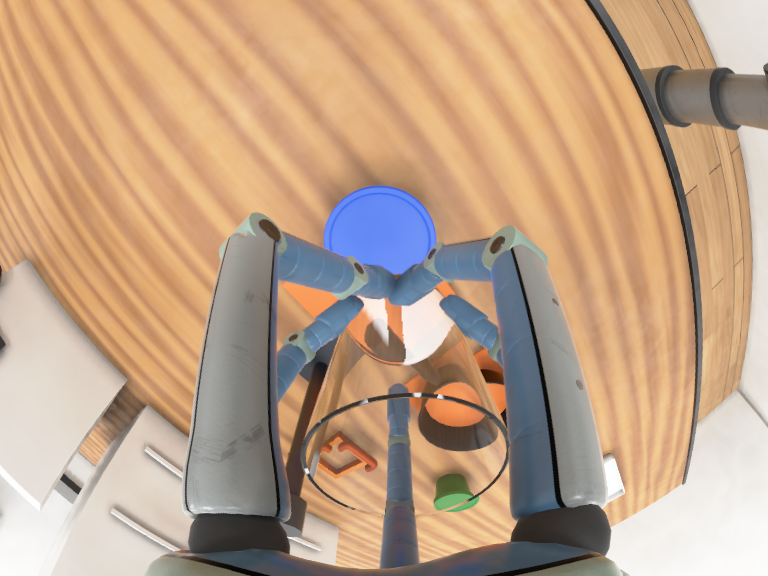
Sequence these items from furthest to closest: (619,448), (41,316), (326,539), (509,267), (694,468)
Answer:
(694,468) → (326,539) → (619,448) → (41,316) → (509,267)

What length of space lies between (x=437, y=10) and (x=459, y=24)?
26 mm

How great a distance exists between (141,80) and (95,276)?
0.301m

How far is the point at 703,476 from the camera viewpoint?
1.580 m

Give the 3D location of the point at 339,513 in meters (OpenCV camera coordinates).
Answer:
(-0.104, 0.525, 0.634)

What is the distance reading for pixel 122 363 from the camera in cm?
44.6

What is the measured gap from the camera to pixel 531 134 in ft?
0.937

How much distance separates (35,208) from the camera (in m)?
0.314

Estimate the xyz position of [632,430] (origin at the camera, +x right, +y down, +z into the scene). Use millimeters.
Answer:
(526, 301, 507)

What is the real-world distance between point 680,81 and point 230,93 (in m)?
0.773

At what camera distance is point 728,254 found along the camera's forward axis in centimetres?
122.1

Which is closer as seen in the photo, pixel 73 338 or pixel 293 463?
pixel 293 463

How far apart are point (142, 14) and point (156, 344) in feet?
1.526

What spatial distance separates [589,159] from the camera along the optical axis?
29.2 cm

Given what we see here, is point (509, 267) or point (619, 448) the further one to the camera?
point (619, 448)

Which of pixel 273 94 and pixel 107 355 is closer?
pixel 273 94

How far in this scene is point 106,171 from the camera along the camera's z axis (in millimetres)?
299

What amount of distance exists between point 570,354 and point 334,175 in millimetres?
300

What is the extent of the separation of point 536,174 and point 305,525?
811mm

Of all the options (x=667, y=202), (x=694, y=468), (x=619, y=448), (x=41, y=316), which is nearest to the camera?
(x=667, y=202)

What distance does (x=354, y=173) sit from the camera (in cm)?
31.1

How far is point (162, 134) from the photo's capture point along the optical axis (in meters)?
0.285

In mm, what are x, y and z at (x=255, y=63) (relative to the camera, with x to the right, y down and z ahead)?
(-129, -225, 257)
